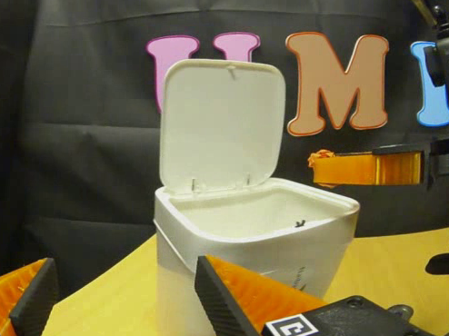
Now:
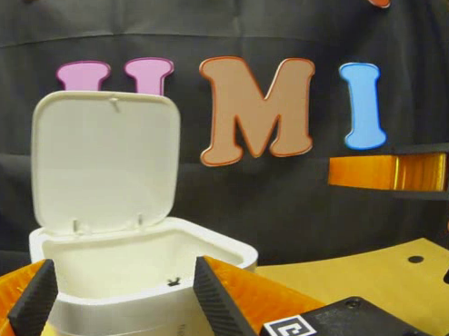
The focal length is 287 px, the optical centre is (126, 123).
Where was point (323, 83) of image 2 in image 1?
[396, 59]
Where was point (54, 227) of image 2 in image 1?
[175, 186]
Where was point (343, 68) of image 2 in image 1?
[413, 46]
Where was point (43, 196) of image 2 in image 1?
[167, 157]
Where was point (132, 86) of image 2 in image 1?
[222, 60]
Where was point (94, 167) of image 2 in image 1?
[213, 129]
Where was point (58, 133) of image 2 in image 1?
[183, 98]
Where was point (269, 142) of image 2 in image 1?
[349, 114]
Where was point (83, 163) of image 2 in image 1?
[204, 126]
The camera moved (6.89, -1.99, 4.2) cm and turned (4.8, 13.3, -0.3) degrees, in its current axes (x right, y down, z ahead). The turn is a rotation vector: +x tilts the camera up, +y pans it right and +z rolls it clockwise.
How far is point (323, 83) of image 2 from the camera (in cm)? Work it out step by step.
Match in image 1: (396, 59)
Lens distortion: too large to triangulate
Depth ≈ 64.4 cm
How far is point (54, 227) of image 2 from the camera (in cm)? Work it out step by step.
Match in image 1: (175, 186)
Lens distortion: too large to triangulate
Depth ≈ 33.9 cm
